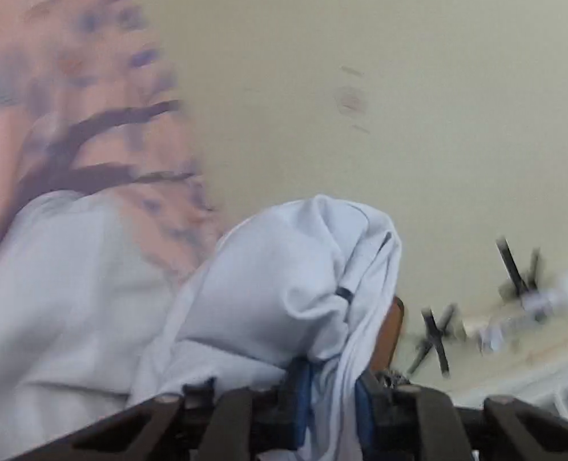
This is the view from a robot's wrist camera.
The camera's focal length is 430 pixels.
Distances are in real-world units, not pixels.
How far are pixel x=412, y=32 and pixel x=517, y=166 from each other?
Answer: approx. 267 millimetres
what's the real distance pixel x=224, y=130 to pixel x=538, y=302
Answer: approx. 630 millimetres
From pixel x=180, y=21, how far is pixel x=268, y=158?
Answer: approx. 204 millimetres
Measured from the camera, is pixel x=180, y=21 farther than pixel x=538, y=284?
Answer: no
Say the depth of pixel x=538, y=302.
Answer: approx. 689 millimetres
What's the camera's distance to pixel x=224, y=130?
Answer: approx. 504 millimetres
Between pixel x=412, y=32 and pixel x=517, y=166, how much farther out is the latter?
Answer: approx. 111 millimetres
